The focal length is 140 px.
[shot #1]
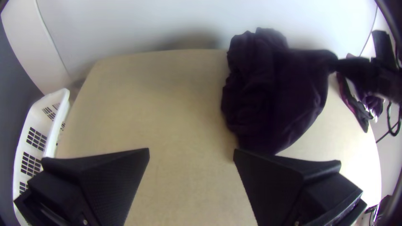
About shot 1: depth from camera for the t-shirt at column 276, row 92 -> 24.1 cm.
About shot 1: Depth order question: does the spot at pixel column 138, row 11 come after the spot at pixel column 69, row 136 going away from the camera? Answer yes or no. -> Yes.
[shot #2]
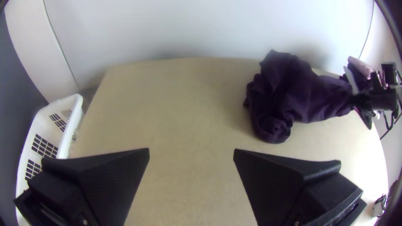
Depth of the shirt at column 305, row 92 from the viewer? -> 24.6 cm.
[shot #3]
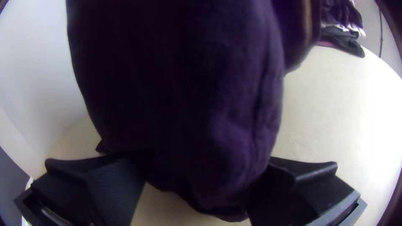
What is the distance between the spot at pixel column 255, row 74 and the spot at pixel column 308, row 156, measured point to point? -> 12.4 cm.
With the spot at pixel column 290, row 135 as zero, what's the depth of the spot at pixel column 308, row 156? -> -2.4 cm.
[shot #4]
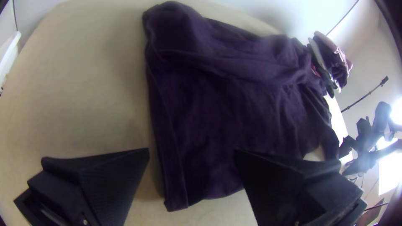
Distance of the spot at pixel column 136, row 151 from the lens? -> 8.6 cm.
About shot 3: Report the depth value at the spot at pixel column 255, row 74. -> 4.8 cm.
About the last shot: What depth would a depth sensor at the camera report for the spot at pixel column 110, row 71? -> 15.3 cm.
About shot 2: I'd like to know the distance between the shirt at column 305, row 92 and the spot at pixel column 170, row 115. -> 31.5 cm.
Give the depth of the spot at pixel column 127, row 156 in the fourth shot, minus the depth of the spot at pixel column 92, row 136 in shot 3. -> -21.0 cm.
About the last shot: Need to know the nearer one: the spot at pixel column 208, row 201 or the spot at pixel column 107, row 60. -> The spot at pixel column 208, row 201.
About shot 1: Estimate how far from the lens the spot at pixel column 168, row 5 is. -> 38.8 cm.
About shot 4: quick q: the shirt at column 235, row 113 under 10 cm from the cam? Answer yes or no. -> No.
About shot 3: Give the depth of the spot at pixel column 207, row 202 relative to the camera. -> 7.4 cm.
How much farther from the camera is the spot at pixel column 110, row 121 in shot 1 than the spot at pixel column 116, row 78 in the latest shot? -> 14.6 cm.
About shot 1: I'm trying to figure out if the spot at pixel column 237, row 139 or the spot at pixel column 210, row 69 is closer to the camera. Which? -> The spot at pixel column 237, row 139.
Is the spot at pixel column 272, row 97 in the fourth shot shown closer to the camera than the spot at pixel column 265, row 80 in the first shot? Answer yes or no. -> Yes.
